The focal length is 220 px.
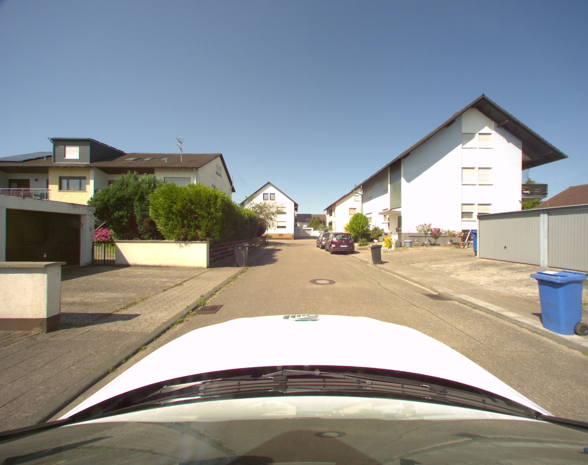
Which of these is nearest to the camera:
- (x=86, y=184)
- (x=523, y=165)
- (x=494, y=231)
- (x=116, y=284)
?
(x=116, y=284)

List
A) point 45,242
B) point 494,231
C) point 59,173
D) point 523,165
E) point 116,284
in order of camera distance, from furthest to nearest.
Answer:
point 59,173 → point 523,165 → point 494,231 → point 45,242 → point 116,284

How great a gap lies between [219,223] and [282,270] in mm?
3462

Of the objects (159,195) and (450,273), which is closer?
(450,273)

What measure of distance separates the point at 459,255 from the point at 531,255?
3385mm

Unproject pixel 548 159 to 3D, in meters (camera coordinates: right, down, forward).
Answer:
(19.45, -5.46, 17.11)

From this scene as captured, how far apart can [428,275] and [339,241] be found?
8346mm

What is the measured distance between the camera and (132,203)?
10390 millimetres

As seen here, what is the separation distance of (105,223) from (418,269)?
15.0m

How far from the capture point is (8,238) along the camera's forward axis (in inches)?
262

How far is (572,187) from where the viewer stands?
2728 cm

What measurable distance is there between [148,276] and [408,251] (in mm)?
14485

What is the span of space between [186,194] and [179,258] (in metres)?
2.69

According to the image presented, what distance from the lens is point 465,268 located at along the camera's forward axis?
8756 millimetres

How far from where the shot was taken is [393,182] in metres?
18.8

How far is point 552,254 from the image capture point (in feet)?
25.0

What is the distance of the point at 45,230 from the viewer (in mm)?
7856

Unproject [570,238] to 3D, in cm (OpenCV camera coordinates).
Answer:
(879, 22, 711)

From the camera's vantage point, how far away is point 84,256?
30.1 ft

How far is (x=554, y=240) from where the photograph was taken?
7554mm

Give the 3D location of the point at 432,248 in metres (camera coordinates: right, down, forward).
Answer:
(9.63, 1.19, 15.77)

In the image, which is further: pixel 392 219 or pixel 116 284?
pixel 392 219

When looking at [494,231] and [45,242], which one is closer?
[45,242]
